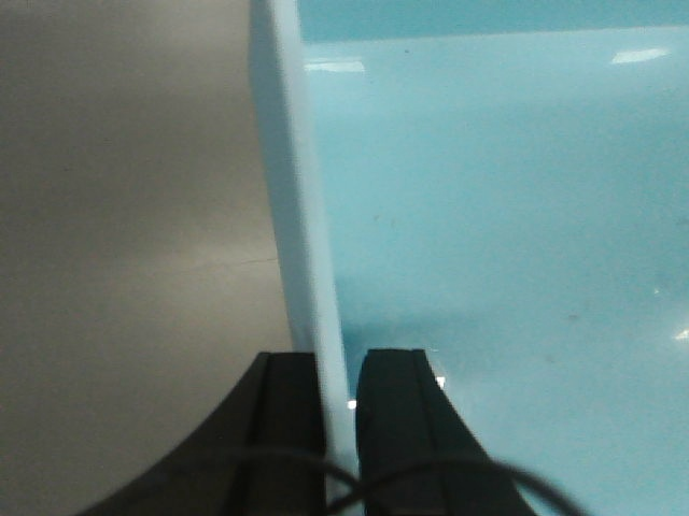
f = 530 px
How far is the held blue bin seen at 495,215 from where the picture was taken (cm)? about 19.2 cm
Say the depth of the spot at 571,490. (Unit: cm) about 19.2 cm
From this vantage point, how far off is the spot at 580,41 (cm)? about 21.6 cm
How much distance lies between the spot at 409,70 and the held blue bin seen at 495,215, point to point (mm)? about 62 mm
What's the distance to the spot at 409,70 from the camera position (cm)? about 19.8 cm
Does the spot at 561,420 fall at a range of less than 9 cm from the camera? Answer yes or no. no
